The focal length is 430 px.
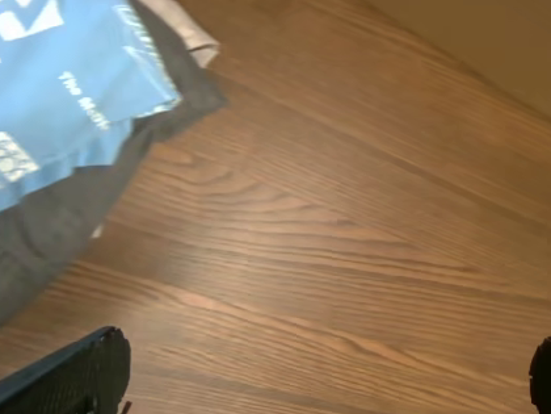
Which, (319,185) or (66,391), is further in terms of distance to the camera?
(319,185)

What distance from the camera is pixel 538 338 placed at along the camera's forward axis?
550 mm

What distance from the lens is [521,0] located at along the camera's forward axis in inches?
15.61

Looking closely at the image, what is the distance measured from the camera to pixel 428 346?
0.49 metres

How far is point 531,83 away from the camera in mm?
517

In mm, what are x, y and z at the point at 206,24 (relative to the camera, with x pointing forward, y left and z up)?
(439, 68, 184)

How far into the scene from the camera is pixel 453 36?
0.49 metres

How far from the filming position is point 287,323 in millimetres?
443

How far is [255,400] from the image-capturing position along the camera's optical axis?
16.87 inches

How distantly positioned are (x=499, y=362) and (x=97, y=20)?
1.890 feet

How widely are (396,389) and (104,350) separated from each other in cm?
46.0

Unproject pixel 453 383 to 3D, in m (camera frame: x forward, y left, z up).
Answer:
(0.501, -0.218, -0.217)

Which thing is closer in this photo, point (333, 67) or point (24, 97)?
point (24, 97)

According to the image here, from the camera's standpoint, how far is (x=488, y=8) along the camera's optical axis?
0.42 meters

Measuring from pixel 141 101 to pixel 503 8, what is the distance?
0.37 meters

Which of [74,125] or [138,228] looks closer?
[74,125]

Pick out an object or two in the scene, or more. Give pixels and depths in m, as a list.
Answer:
- light blue T-shirt [3,82]: 0.297 m

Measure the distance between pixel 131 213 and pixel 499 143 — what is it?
1.536 ft
